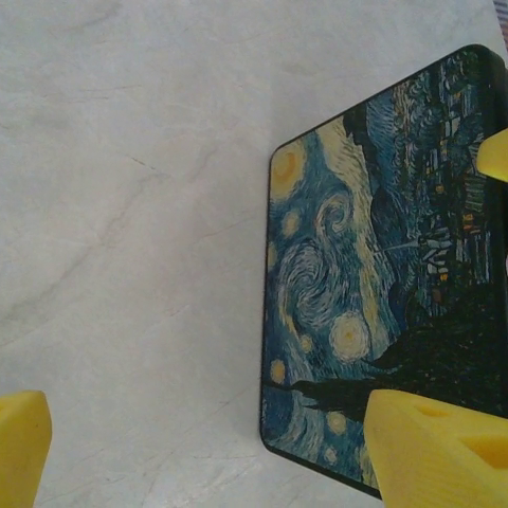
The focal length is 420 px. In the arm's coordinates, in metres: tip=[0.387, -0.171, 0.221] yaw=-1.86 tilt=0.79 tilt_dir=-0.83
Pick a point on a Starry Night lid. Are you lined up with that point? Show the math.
Starry Night lid: pixel (385, 286)
Going straight down, the gripper lands at: (63, 367)
Gap right in the image ≈ 0.155 m
Gap up in the image ≈ 0.046 m
Image right, in the arm's axes = (cos(yaw), sin(yaw)) = (cos(-1.86), sin(-1.86)) = (-0.285, -0.958)
Image up, in the arm's axes = (-sin(yaw), cos(yaw)) = (0.958, -0.285)
Move = gap right × image right + gap up × image up = 0.155 × (-0.285, -0.958) + 0.046 × (0.958, -0.285) = (0.000, -0.162) m
Goal = tip + move = (0.387, -0.171) + (0.000, -0.162) = (0.387, -0.333) m
Length of the move = √(0.000² + (-0.162)²) = 0.162 m
Lined up (within 0.02 m)? 0.162 ≥ 0.02, so no
